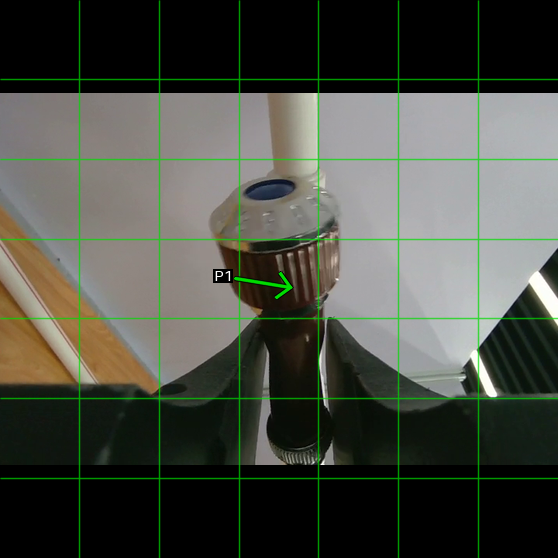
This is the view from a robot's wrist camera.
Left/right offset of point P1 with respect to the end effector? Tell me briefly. I'd say 0.1 cm left.
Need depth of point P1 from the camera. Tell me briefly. Looks like 9.6 cm.
